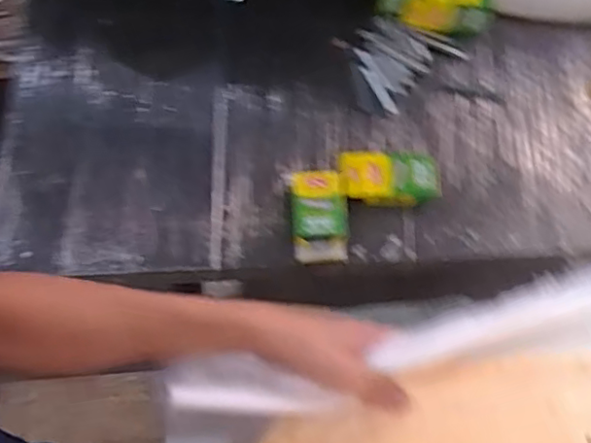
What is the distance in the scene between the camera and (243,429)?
57.3 centimetres

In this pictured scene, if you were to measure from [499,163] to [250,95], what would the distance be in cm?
49.7

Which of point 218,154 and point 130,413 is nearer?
point 218,154

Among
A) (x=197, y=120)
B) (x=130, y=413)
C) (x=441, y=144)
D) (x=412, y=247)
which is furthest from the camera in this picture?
(x=130, y=413)

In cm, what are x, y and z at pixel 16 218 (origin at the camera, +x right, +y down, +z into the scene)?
(-46.9, -0.6, 102.1)

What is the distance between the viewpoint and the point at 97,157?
1.11 metres

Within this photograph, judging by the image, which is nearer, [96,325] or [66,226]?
[96,325]

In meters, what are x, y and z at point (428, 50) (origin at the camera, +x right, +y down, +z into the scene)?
(0.247, -0.320, 1.166)

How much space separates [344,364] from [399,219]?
0.51 meters

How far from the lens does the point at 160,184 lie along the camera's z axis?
108.3cm

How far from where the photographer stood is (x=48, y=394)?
4.853 feet

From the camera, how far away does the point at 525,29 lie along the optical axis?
3.795ft

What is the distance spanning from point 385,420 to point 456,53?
2.727 feet

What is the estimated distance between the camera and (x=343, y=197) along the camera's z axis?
982 mm

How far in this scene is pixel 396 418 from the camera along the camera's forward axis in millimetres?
519

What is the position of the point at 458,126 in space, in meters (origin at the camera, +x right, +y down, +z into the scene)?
(0.279, -0.163, 1.077)

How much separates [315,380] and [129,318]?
0.16 m

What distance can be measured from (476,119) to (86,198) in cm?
68.5

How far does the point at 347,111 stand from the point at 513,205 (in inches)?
13.03

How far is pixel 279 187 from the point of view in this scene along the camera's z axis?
3.469 ft

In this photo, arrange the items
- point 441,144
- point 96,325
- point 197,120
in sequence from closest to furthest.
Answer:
point 96,325, point 441,144, point 197,120

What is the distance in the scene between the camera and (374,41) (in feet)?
3.89

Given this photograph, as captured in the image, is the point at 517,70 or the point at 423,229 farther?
the point at 517,70
